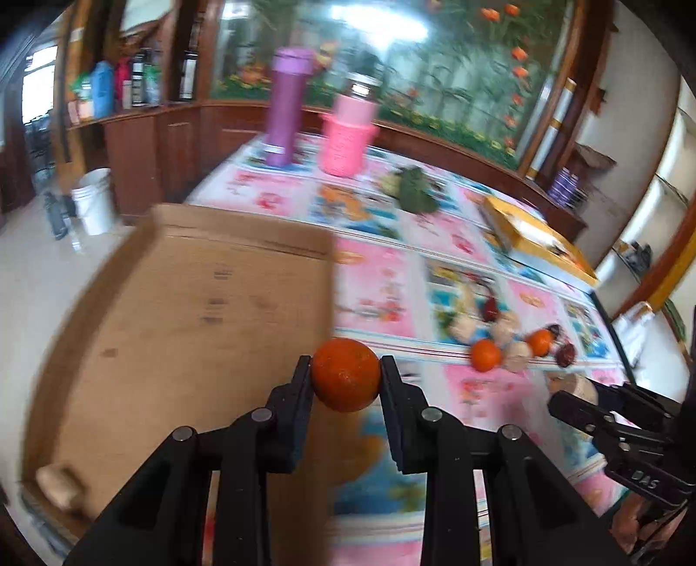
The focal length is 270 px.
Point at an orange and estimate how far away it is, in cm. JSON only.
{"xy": [346, 374], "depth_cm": 10.3}
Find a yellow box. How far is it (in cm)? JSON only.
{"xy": [569, 266], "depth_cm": 37.8}
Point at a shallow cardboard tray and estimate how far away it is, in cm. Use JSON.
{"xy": [204, 313], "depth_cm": 19.8}
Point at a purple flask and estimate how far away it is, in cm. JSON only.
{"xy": [296, 71], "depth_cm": 30.6}
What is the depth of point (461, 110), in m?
1.078
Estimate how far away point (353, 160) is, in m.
0.422
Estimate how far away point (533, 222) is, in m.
0.518
